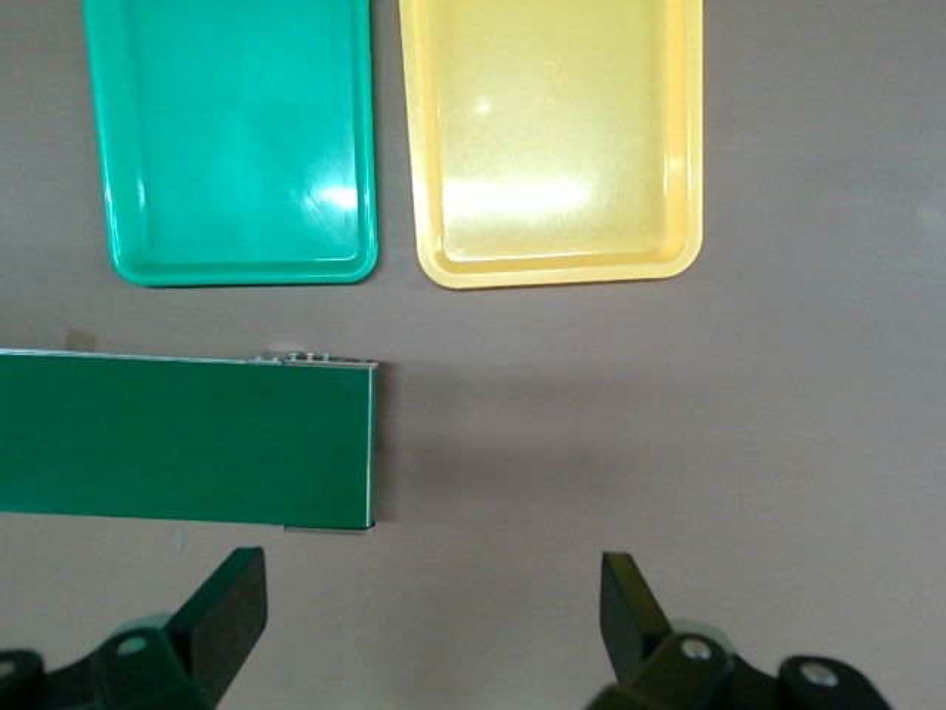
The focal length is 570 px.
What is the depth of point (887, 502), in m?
0.588
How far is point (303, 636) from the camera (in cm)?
61.3
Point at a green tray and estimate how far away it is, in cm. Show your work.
Position in the image: (234, 102)
Opposite edges: (100, 144), (372, 136)
Size in the image = sqrt((372 - 100)^2 + (144 - 136)^2) = 272 px
True size ≈ 24.9 cm
Distance = focal length * true size / size in the image = 570 * 24.9 / 272 = 52.2 cm
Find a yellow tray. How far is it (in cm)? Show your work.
Position in the image: (556, 110)
Opposite edges: (411, 144), (701, 144)
Size in the image = 701 - 411 = 290 px
True size ≈ 26.5 cm
Distance = focal length * true size / size in the image = 570 * 26.5 / 290 = 52.1 cm
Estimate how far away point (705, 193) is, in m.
0.545
